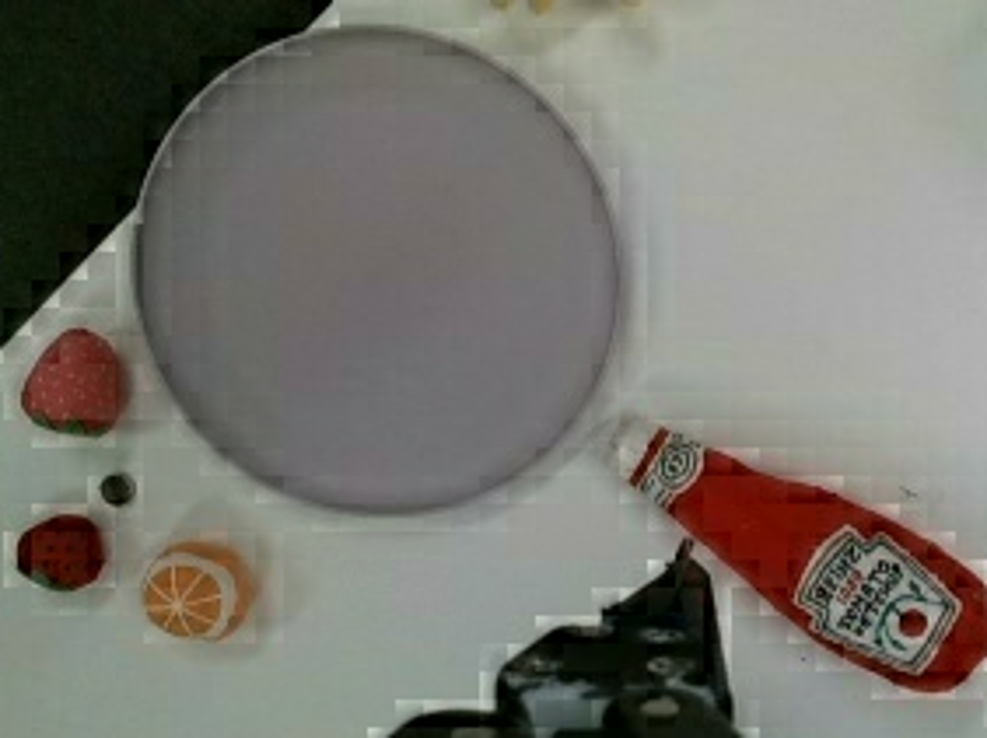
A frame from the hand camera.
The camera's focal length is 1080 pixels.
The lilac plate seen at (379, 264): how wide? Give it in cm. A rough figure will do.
I'd put it at 25cm.

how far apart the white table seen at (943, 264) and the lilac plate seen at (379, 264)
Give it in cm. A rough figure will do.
About 29cm.

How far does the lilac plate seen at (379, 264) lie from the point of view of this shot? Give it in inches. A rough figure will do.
About 22in.

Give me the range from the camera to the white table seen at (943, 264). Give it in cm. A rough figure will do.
Around 57cm.

